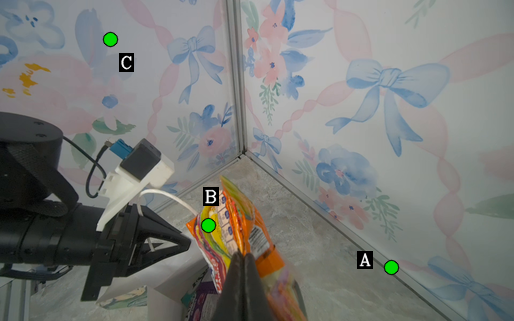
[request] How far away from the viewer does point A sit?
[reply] Approximately 45.0 centimeters.
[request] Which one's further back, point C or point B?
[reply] Point C is more distant.
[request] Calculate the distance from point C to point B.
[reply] Around 44.5 centimeters, point to point.
